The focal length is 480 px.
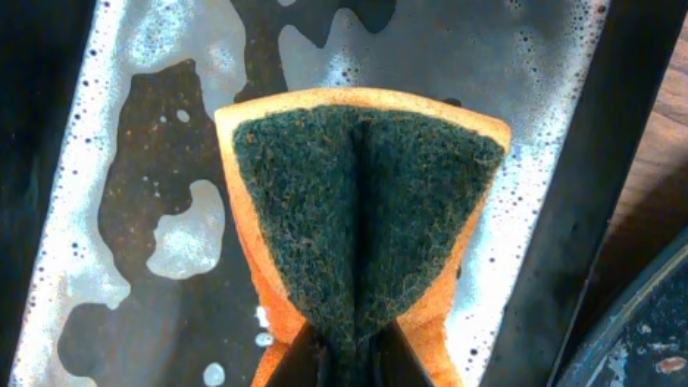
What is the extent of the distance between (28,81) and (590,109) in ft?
0.607

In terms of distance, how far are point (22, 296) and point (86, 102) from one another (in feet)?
0.259

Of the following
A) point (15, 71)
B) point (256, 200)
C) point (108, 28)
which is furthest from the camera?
point (108, 28)

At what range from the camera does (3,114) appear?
15.1 centimetres

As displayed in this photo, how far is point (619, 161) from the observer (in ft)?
0.426

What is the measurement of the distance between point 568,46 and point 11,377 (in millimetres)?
243

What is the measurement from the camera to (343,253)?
84 millimetres

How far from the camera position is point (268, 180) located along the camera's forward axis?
3.37 inches

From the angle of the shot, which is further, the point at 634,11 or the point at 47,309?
the point at 47,309

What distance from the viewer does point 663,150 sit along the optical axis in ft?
0.538

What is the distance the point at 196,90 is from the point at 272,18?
38 millimetres

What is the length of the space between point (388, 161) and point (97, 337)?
158mm

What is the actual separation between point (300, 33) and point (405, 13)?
3.7cm

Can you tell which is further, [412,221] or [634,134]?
[634,134]

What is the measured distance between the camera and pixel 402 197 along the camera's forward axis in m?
0.087

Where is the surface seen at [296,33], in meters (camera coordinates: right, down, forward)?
(-0.017, -0.057, 0.166)

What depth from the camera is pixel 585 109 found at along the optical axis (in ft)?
0.507

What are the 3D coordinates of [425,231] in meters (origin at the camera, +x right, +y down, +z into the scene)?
(0.015, 0.007, 0.086)

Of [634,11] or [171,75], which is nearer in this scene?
[634,11]

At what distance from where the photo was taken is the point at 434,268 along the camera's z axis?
8.6cm

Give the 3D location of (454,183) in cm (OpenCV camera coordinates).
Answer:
(2.0, -0.2, 8.8)

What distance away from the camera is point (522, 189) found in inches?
6.48

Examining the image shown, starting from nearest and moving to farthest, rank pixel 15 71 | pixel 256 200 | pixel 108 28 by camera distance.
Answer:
pixel 256 200 < pixel 15 71 < pixel 108 28
